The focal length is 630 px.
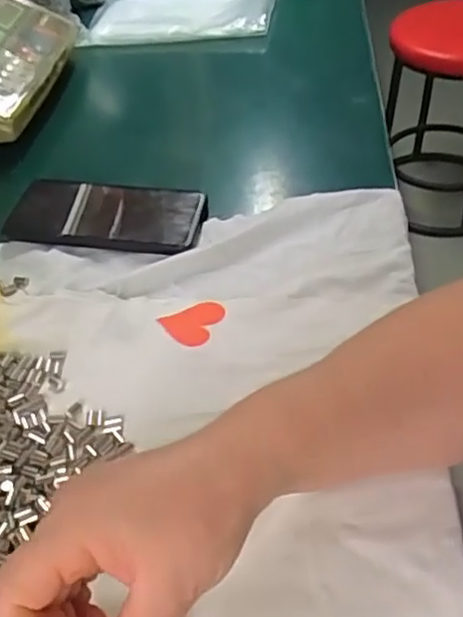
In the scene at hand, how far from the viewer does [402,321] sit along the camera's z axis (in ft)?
1.133

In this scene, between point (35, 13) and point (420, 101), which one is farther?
point (420, 101)

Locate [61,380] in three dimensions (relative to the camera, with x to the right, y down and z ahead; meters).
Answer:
(-0.113, 0.048, 0.423)

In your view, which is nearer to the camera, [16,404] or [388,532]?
[388,532]

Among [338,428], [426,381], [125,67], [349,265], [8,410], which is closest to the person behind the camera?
[338,428]

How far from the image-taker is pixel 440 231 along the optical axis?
168.5 centimetres

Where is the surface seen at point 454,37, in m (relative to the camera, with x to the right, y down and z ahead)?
(0.489, -0.595, 1.392)

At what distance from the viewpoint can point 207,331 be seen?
1.456 ft

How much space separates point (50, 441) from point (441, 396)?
228mm

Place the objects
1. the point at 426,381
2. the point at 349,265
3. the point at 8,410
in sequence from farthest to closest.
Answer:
the point at 349,265
the point at 8,410
the point at 426,381

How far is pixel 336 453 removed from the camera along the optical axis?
28.2cm

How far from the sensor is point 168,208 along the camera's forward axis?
53.3 cm

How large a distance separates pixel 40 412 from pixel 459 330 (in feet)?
0.842

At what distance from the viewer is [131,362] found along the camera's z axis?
0.429 m

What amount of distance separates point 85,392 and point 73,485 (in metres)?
0.155

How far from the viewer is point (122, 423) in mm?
390

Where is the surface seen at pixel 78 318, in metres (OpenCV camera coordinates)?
(-0.109, 0.007, 0.452)

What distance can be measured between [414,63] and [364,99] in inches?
35.90

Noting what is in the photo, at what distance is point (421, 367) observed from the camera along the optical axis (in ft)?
1.008

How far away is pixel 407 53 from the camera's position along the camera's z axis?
1.396 m

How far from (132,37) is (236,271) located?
0.486 m

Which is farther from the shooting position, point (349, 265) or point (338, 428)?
point (349, 265)

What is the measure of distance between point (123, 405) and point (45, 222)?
0.217 m
